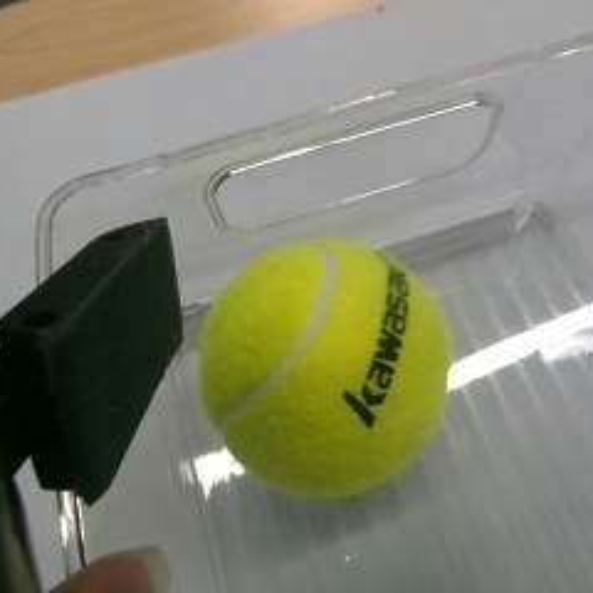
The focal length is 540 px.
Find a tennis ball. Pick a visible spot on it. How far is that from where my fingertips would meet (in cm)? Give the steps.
Where the fingertips would meet: at (379, 273), depth ≈ 10.8 cm
Tennis ball: at (324, 342), depth ≈ 11.2 cm
Forward = object depth - fingertip depth = 11.2 - 10.8 = 0.4 cm
Right of the fingertips ≈ -1.1 cm
Down from the fingertips ≈ 1.4 cm
Straight-line distance = √(forward² + right² + down²) = √(0.4² + (-1.1)² + 1.4²) = 1.8 cm
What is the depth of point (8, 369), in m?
0.07
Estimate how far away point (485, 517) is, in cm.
16.1
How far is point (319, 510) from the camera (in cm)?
16.3
